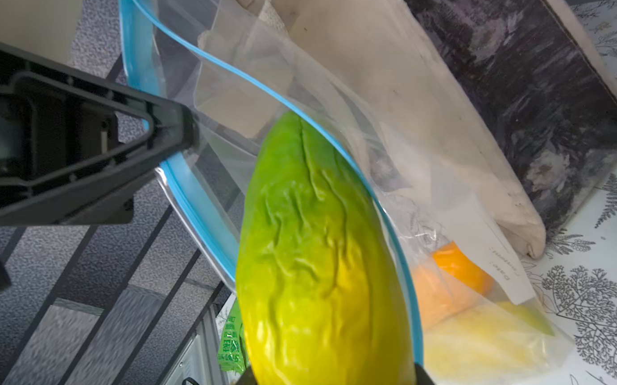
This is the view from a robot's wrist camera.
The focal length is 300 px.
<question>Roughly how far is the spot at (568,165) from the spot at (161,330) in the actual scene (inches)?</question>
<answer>30.7 inches</answer>
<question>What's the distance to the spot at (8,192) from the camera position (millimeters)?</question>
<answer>121 millimeters</answer>
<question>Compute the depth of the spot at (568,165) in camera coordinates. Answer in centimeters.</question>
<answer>25.1 centimeters</answer>
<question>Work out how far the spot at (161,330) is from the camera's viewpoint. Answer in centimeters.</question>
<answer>69.0 centimeters</answer>
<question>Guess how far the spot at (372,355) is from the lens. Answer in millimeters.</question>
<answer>68 millimeters</answer>
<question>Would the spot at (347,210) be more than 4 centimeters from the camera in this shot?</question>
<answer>yep</answer>
